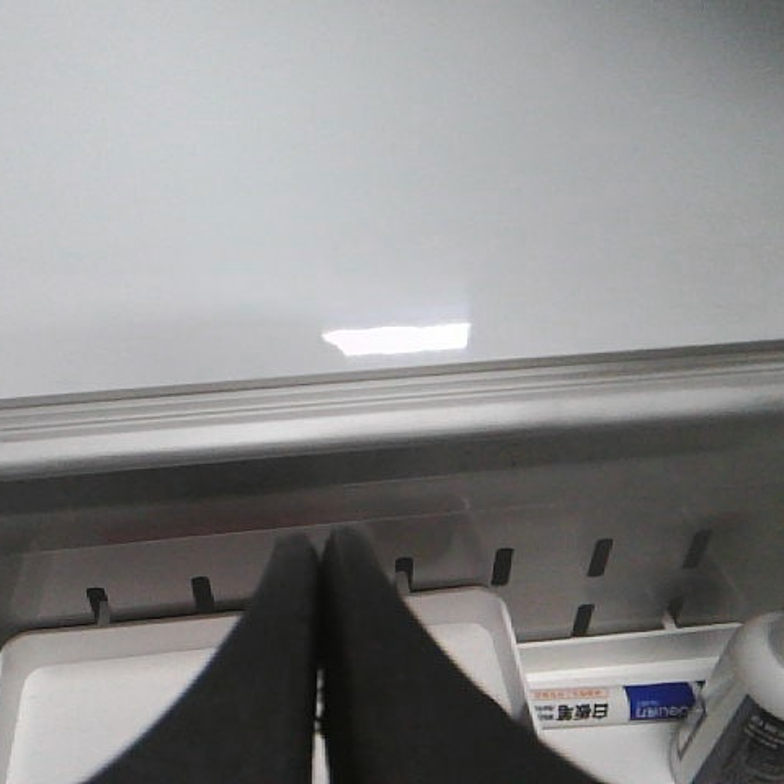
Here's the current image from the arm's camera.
What's the distance from my viewpoint to the labelled box @ x=611, y=708? Answer: 34.3 cm
Are my finger tips less than 50 cm off from the small white tray @ x=90, y=694? Write 1 for yes and 0 for no. Answer: 1
How far do you have to raise or lower the gripper, in its own frame, to point straight at the white bottle @ x=775, y=688? Answer: down 11.7 cm
Figure out the distance from the fingertips to the rail @ x=317, y=417. Answer: 9.6 cm
How far must the arm move sideways so the gripper is aligned with the white bottle @ x=775, y=688? Answer: right 14.8 cm
Looking at this frame, should the TCP go left to align with the labelled box @ x=611, y=708? Write 1 for yes and 0 for no. Answer: 0
